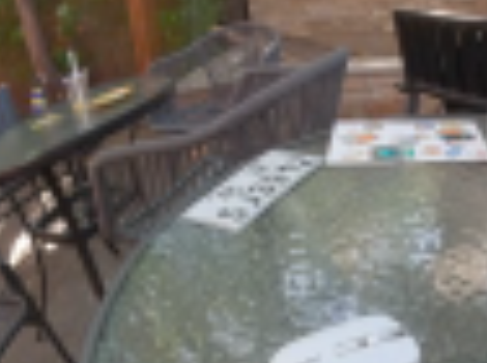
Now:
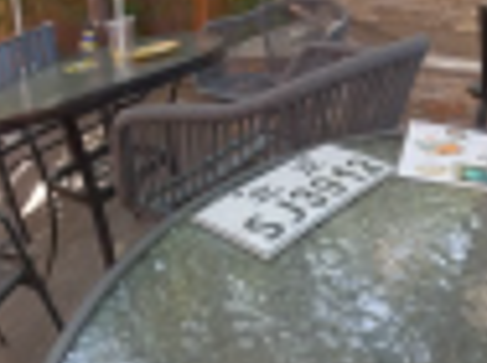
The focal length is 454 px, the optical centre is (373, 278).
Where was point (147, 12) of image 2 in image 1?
[91, 61]
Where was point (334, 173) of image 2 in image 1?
[278, 170]
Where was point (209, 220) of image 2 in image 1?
[192, 216]
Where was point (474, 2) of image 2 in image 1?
[396, 2]
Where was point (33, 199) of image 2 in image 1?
[15, 253]
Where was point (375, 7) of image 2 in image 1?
[306, 22]
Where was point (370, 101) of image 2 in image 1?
[305, 112]
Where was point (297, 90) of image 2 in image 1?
[242, 113]
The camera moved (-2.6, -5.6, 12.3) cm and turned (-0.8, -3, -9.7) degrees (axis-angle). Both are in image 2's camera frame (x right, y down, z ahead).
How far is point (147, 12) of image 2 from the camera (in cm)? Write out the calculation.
Same point in image 1: (91, 61)
Lens distortion: too large to triangulate
Depth ~ 299.2 cm
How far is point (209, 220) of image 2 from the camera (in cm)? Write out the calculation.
Same point in image 1: (192, 216)
Lens distortion: too large to triangulate
Depth ~ 33.8 cm
